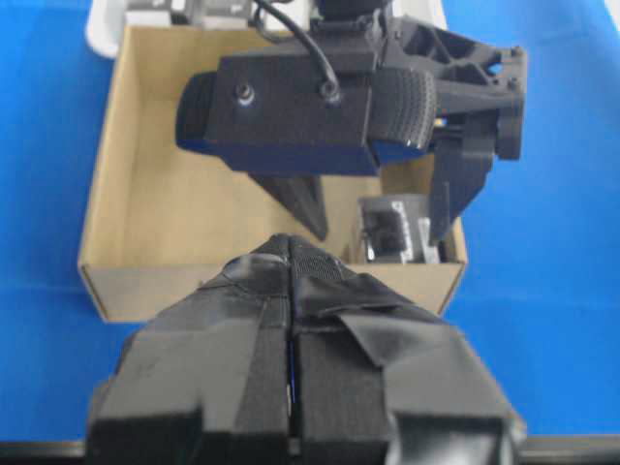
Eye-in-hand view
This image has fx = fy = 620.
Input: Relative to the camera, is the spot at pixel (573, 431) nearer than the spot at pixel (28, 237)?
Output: yep
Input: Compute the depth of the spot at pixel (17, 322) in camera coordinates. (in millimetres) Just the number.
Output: 393
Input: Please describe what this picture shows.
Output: The picture shows dark gripper hardware above an open tan box that holds a black package with pale markings, all set against a bright blue surface.
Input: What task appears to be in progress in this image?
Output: A robot appears to be picking items from, or placing them into, an open container.
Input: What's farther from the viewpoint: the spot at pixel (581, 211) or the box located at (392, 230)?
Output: spot at pixel (581, 211)
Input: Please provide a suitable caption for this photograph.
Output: A dark robotic gripper reaches over an open cardboard-coloured box on a blue surface.
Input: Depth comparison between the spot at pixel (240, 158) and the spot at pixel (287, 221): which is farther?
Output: spot at pixel (287, 221)
